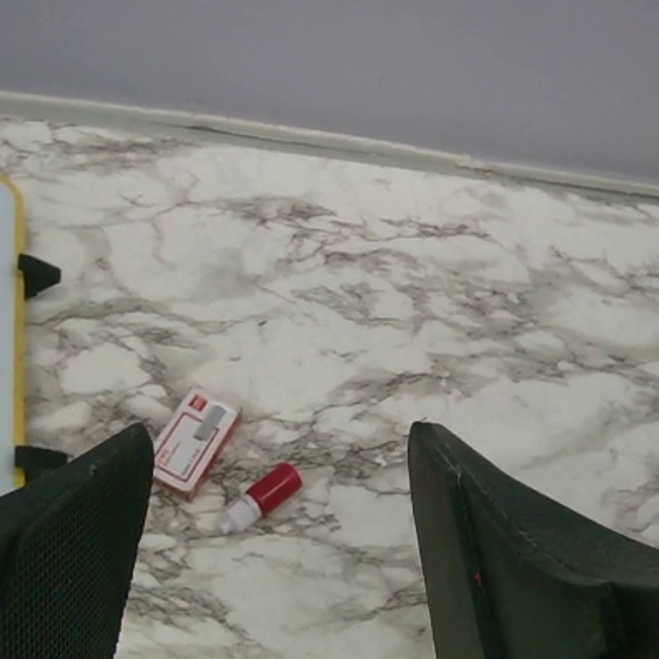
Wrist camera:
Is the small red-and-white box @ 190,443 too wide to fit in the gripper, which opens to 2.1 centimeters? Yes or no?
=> Yes
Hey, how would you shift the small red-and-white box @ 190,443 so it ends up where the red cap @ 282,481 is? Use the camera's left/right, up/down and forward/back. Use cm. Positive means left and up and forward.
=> [-5.9, -2.3, -0.6]
